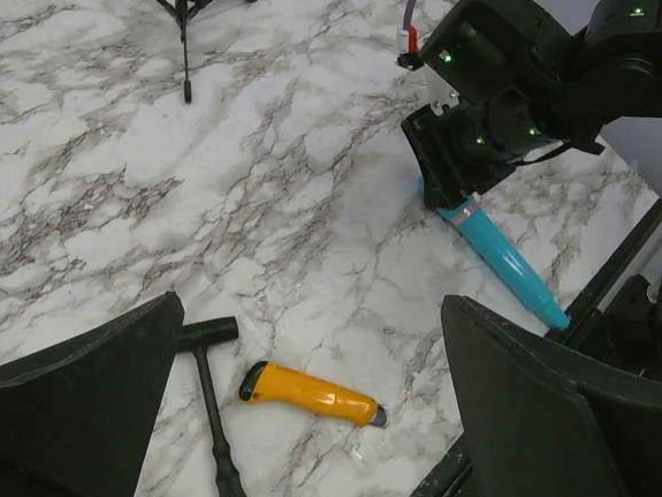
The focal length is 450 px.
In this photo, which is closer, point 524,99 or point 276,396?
point 524,99

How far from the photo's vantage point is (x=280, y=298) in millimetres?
447

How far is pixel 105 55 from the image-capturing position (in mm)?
498

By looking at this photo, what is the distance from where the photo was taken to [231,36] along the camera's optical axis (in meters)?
0.557

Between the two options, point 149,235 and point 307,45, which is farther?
point 307,45

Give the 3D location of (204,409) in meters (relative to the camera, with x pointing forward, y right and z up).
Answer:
(0.390, -0.110, -0.140)

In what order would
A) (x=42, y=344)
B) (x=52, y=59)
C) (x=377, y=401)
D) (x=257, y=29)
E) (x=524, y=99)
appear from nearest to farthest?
(x=524, y=99) → (x=42, y=344) → (x=377, y=401) → (x=52, y=59) → (x=257, y=29)

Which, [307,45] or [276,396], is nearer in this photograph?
[276,396]

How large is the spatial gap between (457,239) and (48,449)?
49.5cm

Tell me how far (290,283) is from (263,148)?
0.524 feet

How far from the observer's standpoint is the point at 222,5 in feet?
1.876

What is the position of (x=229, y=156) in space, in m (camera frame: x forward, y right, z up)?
(0.492, -0.110, 0.100)

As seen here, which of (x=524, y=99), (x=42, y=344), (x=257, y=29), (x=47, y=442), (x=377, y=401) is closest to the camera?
(x=47, y=442)

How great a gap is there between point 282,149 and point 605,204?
17.91 inches

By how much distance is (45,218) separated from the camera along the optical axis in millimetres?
415

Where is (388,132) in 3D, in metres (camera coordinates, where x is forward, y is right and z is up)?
(0.566, 0.072, 0.146)

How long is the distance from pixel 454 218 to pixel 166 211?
0.311 metres

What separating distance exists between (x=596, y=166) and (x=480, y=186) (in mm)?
337

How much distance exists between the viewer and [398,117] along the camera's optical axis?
0.580 m

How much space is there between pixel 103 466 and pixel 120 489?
0.041 ft

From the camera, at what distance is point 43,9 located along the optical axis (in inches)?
19.64

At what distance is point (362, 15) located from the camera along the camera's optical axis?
635 millimetres

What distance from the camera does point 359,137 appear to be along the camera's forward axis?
21.65 inches
